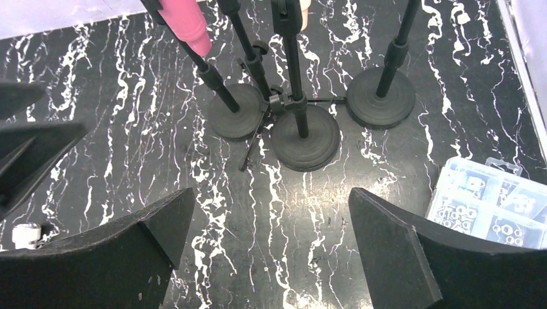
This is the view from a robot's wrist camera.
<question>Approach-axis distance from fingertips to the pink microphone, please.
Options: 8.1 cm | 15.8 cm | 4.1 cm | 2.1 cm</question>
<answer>15.8 cm</answer>
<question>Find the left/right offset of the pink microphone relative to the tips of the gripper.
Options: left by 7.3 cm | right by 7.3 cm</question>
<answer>left by 7.3 cm</answer>
